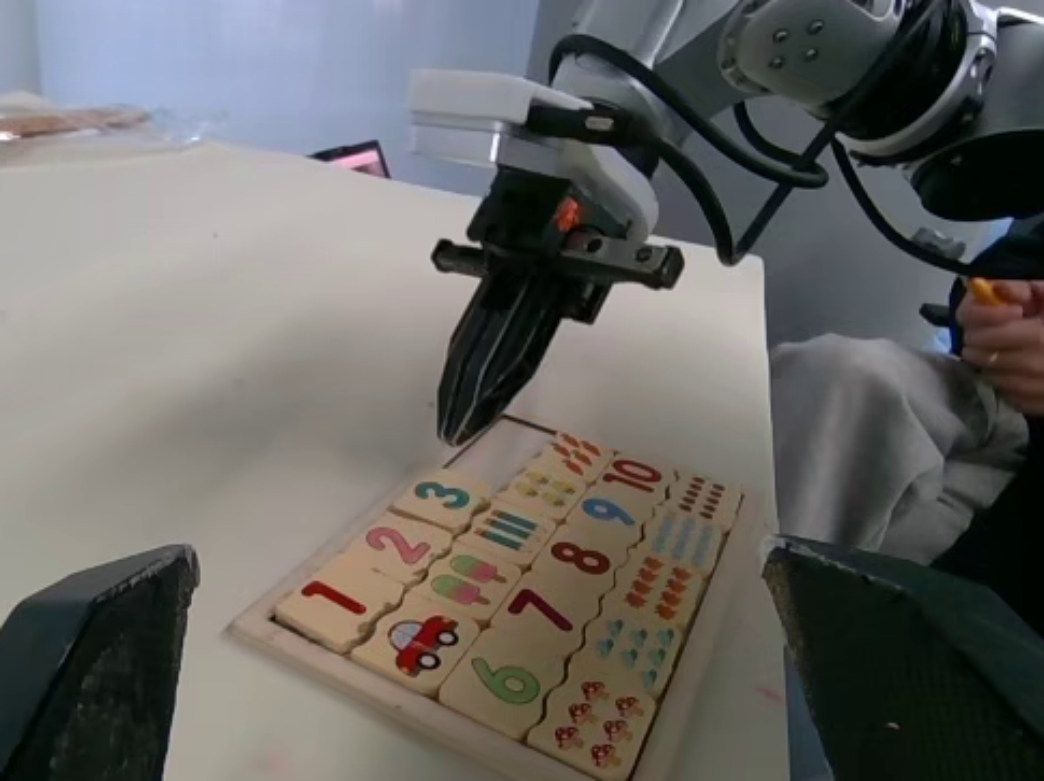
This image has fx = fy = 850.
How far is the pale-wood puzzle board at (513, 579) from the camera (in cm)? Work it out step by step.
Real span ≈ 12.6 cm
Edge pixels: (369, 510), (705, 671)
Apparent span = sqrt((705 - 369)^2 + (671 - 510)^2) = 373 px
Depth = focal length * real span / apparent span = 850 * 12.6 / 373 = 28.7 cm
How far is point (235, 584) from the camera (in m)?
0.269
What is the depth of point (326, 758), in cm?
21.5
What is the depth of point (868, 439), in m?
0.837
